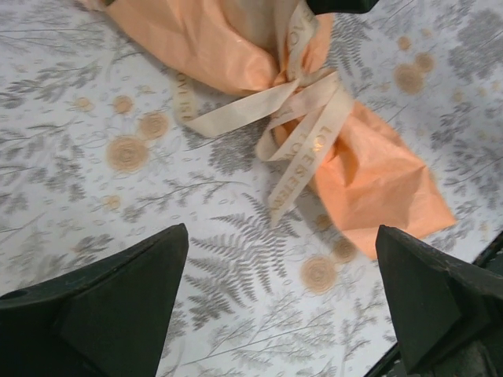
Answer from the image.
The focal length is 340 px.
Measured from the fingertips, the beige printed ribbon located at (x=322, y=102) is two hundred twelve millimetres away.
